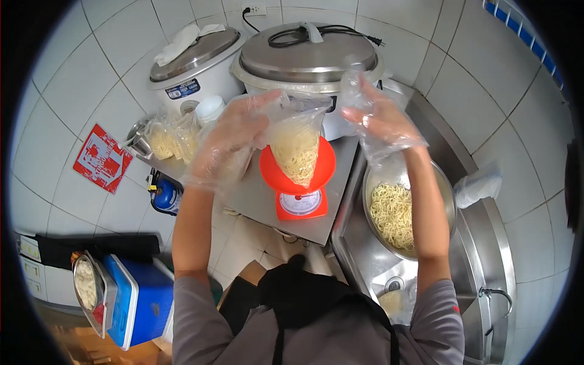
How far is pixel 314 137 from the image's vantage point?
329 millimetres

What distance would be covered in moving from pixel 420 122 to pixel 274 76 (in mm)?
603

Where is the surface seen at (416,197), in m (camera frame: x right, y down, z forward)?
(0.189, 0.016, 0.248)

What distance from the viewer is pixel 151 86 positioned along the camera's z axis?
1.549 ft

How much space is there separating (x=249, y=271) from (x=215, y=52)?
1326 millimetres

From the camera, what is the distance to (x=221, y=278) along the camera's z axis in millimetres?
1220

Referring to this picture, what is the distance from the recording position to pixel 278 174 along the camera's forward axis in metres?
0.397

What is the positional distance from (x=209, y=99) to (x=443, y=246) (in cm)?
76.5

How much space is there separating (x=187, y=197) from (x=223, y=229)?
1280 millimetres

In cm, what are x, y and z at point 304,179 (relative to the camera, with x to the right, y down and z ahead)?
(1.9, -1.6, 39.3)

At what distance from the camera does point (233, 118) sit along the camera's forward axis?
21.6 centimetres

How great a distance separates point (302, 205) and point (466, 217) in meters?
0.687

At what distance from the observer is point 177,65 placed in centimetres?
46.1

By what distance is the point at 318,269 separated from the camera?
48.06 inches

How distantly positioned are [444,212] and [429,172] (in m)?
0.077

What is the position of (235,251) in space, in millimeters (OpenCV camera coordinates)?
(-452, 482, 1298)

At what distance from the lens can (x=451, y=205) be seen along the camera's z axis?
0.438 metres

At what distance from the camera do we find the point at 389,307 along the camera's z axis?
62.5 cm
